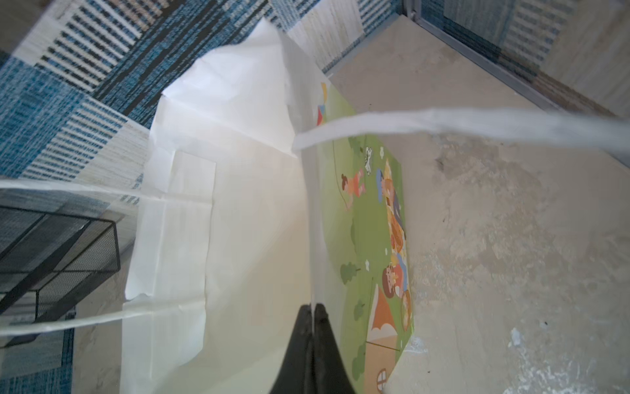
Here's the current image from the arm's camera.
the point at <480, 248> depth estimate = 29.6 centimetres
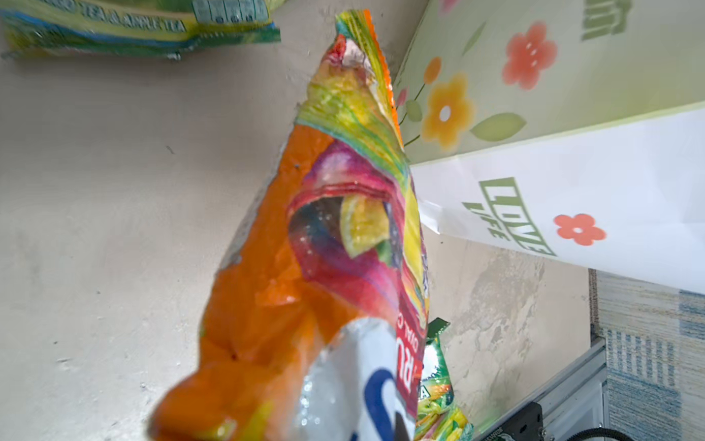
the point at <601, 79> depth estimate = 13.4 centimetres
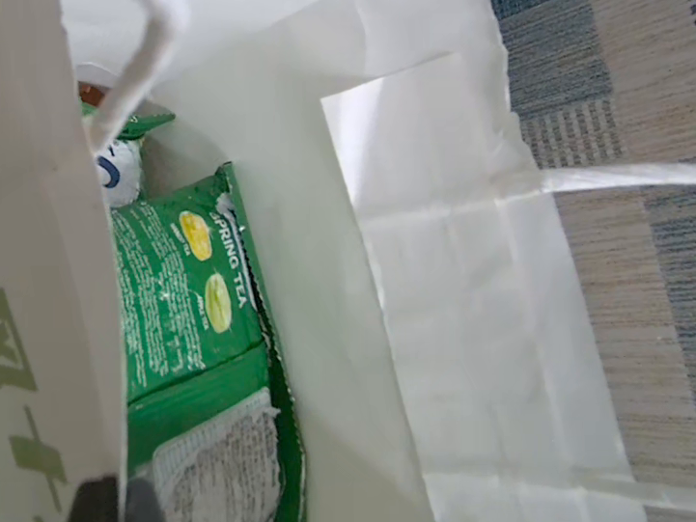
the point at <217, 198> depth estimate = 27.0 centimetres
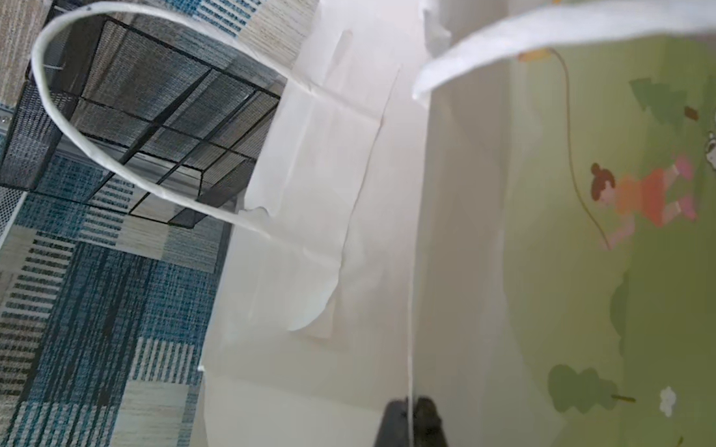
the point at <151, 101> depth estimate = 79.4 centimetres
